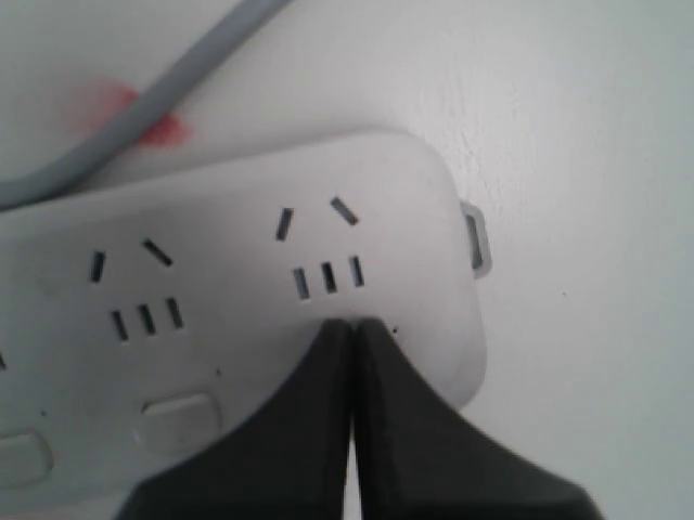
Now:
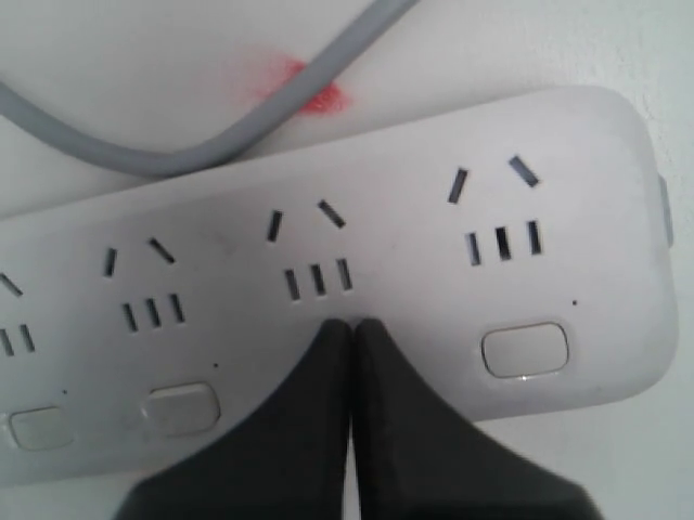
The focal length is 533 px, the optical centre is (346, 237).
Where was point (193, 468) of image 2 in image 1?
on the gripper
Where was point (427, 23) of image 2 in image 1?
[262, 58]
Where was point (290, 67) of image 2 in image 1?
[123, 96]
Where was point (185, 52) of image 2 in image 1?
[7, 79]
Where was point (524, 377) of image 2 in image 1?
hidden
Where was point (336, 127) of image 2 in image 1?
[177, 157]
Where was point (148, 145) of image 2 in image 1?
out of view
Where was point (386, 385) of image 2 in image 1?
on the gripper
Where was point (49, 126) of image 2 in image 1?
out of view
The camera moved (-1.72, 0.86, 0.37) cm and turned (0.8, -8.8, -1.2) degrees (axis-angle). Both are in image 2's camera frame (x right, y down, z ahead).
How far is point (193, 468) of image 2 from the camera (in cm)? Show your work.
Match in image 1: it moves with the camera, so can't triangulate
Depth ≈ 6.1 cm
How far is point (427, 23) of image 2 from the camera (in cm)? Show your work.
Match in image 1: (262, 58)
Lens distortion: small
Corrected for the turn = (262, 58) rotated by (-0.8, 8.8, 1.2) degrees = (348, 67)
Shift in x = 348 − 427 = -79 px
Pixels from centre = 348 − 346 = 2 px
Depth = (focal length × move right − pixels from centre × move ahead) / shift = (533 × (-1.72) − 2 × 0.37) / (-79) = (-916.76 − 0.74) / (-79) = -917.5 / (-79) = 11.6 cm
